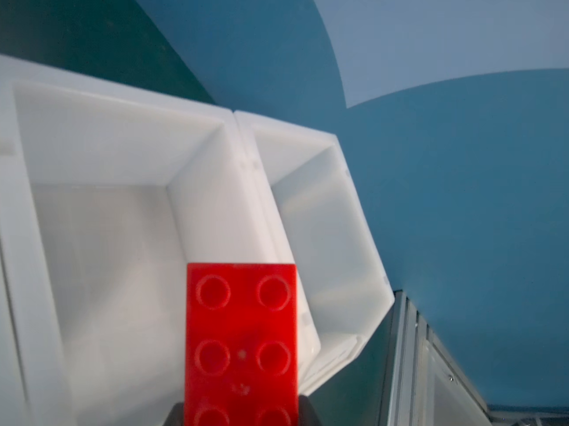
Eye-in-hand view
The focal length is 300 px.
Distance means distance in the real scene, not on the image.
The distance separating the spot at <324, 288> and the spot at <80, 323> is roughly 0.20 metres.
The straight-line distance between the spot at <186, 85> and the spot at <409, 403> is 0.41 metres.
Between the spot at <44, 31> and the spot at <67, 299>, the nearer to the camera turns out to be the spot at <67, 299>.
